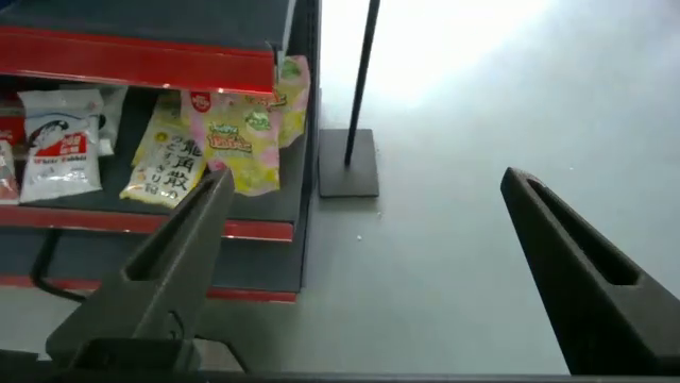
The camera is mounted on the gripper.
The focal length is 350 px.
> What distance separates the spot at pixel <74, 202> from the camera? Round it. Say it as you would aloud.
sixty-five centimetres
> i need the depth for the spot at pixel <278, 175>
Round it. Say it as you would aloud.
seventy-one centimetres
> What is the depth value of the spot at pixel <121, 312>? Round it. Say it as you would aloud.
seven centimetres
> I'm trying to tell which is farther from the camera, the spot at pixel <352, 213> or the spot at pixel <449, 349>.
the spot at pixel <352, 213>
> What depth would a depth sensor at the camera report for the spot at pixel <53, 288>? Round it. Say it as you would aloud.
ninety-nine centimetres
